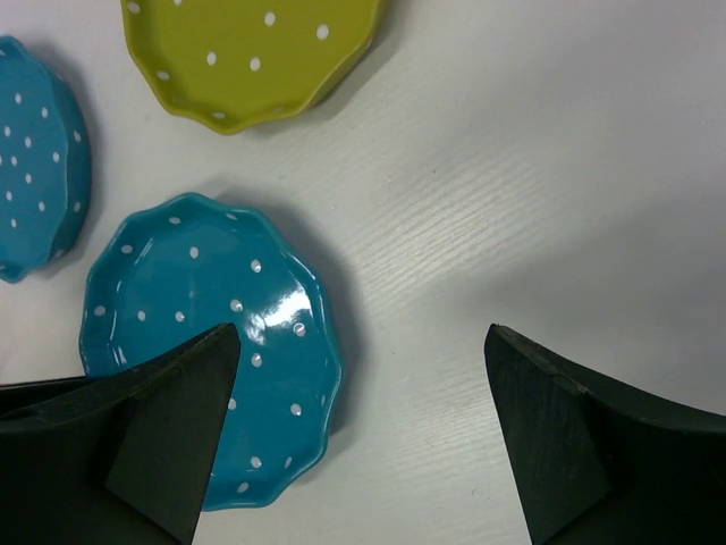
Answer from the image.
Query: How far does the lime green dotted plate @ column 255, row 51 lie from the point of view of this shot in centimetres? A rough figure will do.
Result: 26
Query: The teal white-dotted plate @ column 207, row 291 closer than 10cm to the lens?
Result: no
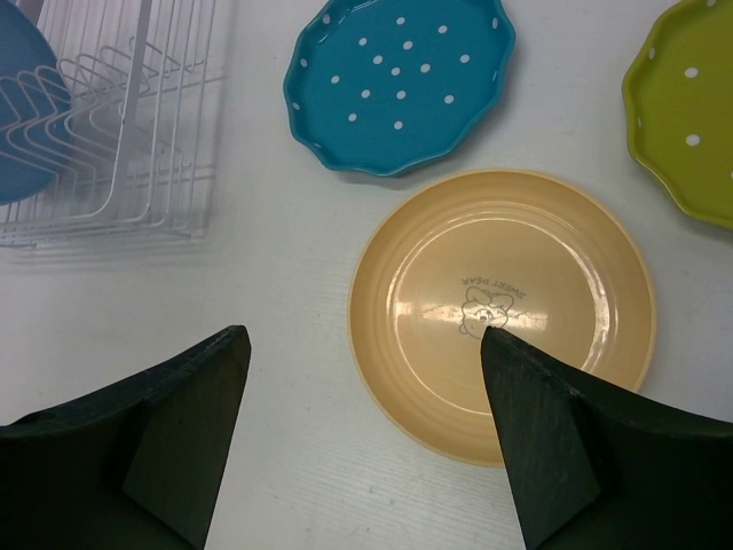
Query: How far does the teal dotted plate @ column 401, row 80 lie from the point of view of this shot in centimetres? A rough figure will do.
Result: 38
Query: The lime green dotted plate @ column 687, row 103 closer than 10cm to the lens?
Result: no
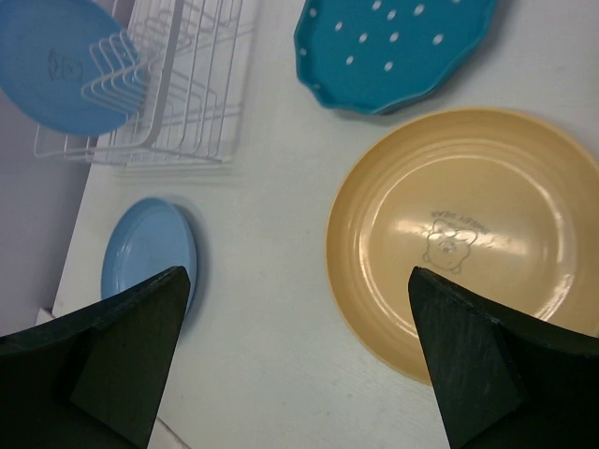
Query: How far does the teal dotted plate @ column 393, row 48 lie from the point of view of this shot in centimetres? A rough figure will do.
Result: 33
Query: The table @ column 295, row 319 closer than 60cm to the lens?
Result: yes
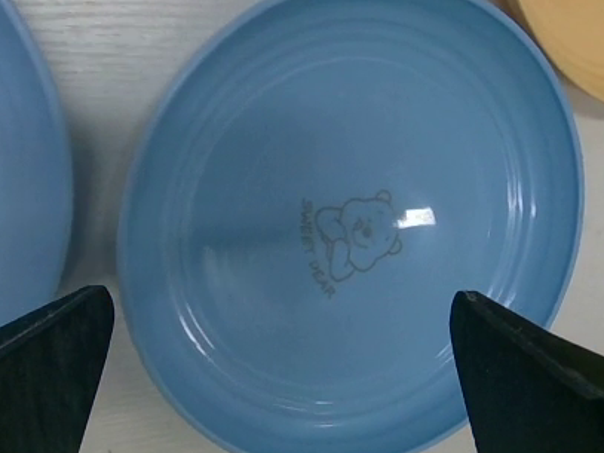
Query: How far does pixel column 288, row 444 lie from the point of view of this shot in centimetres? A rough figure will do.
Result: 24
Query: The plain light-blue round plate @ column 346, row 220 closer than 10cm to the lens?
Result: no
